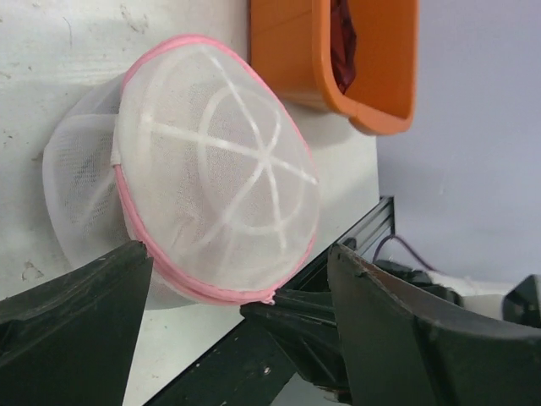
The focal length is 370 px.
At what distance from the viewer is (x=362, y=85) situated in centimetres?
54.7

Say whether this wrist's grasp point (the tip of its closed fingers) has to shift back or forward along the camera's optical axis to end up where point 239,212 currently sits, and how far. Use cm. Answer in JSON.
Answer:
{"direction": "forward", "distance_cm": 5.5}

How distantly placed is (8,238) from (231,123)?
5.98 inches

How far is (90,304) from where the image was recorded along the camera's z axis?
0.300 ft

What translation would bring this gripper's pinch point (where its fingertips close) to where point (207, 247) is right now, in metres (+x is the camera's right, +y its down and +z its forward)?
(-0.020, 0.005, 0.044)

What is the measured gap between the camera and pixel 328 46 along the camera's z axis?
1.010 feet

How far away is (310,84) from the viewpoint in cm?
33.1

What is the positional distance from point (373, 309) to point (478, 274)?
0.760 meters

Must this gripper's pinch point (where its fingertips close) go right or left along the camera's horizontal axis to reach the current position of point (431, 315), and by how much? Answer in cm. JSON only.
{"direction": "right", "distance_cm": 4.7}

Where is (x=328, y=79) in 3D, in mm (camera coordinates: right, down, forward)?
(48, -104, 312)

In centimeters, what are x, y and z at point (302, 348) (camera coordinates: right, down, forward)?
(2.0, 9.4, 23.7)

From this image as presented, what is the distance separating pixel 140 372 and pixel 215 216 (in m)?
0.186

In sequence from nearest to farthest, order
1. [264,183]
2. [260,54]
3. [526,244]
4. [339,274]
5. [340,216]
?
[339,274] < [264,183] < [260,54] < [340,216] < [526,244]

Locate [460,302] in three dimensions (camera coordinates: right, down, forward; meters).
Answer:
(0.113, 0.059, 0.222)

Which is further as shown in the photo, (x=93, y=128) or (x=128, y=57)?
(x=128, y=57)

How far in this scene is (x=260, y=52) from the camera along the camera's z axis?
370mm

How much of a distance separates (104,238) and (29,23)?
0.464 ft

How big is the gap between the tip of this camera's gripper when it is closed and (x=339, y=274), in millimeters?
43

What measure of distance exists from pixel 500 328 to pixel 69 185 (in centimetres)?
20.4

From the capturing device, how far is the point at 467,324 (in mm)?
71

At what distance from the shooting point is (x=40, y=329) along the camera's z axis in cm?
7.0

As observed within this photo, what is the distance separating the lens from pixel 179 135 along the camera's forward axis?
7.12 inches

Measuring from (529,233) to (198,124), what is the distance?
698 mm

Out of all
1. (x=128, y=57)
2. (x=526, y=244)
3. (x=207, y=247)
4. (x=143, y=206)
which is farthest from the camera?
(x=526, y=244)

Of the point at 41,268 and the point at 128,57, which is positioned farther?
the point at 128,57

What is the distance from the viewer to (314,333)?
0.714ft

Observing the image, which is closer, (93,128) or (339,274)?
(339,274)
